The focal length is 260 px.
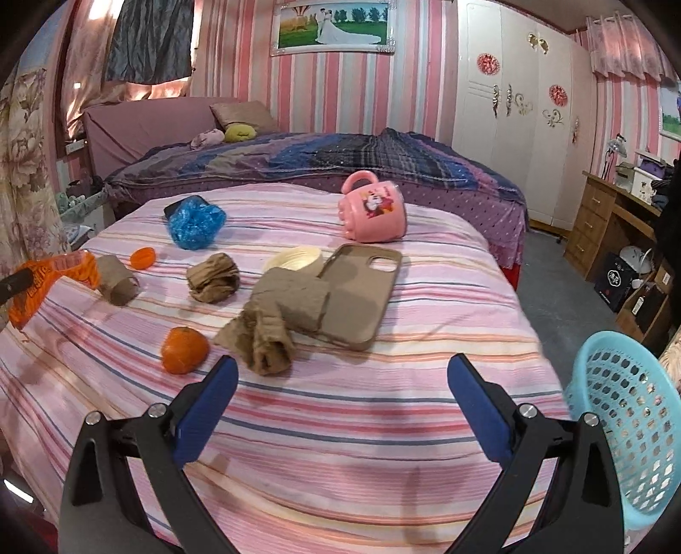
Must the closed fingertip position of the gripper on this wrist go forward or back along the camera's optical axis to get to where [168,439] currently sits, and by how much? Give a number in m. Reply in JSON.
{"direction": "back", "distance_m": 0.076}

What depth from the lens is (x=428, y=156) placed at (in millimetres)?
982

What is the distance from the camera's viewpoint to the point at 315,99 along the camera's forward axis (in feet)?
7.62

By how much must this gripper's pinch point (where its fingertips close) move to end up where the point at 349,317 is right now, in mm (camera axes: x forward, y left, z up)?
(86, -5, 5)

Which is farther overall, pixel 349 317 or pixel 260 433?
pixel 349 317

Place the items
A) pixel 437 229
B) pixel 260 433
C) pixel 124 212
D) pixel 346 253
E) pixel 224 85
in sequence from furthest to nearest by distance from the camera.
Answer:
pixel 224 85 → pixel 124 212 → pixel 437 229 → pixel 346 253 → pixel 260 433

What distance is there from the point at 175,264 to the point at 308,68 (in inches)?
113.96

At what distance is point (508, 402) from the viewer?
69mm

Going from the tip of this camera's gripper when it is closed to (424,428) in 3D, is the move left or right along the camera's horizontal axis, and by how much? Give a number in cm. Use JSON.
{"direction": "right", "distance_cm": 5.0}

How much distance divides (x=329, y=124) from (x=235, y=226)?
2.63m

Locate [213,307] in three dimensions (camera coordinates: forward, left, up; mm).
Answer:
(222, 119, -26)

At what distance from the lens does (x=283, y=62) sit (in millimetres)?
2094

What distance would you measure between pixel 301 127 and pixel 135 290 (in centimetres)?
285.0

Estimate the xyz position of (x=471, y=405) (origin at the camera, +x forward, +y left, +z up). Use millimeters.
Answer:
(83, -50, -48)

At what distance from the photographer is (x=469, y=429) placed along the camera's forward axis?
130 millimetres

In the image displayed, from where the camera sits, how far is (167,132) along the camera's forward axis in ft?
4.81

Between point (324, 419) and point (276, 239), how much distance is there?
0.823ft

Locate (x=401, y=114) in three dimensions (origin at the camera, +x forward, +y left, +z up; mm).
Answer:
(2282, -623, 1705)

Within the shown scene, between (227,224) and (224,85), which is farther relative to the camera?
(224,85)

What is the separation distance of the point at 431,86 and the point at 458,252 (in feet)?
8.91

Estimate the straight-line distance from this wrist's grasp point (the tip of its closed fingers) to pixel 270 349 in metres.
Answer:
0.05

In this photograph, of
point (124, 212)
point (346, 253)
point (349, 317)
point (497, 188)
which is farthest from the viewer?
point (124, 212)

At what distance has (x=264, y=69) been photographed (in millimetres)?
2149

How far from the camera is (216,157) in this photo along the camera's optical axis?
0.99 meters

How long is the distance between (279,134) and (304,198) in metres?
1.93

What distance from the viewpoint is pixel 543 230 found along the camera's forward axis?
197.9cm

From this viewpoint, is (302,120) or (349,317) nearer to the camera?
(349,317)
